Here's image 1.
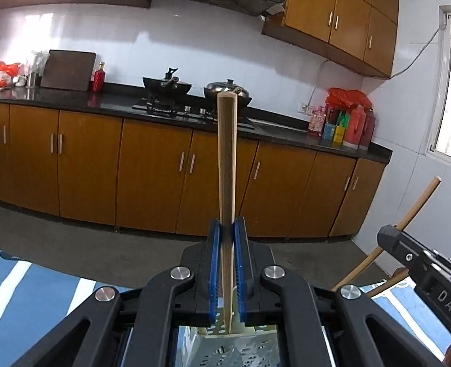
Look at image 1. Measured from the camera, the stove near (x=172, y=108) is 1.38 m away.
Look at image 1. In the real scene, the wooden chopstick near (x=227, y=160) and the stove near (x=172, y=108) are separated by 1.39 m, point to point.
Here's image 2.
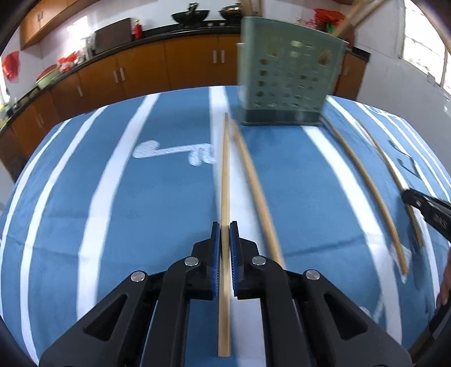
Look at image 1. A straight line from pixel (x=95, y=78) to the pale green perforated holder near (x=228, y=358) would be 1.80 m long.
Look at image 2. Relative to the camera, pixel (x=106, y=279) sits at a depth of 0.10 m.
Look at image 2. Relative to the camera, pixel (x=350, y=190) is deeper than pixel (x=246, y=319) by 0.07 m.
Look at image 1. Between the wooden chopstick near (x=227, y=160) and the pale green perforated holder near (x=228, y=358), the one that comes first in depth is the wooden chopstick.
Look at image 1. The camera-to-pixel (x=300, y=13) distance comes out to 1.29 m.
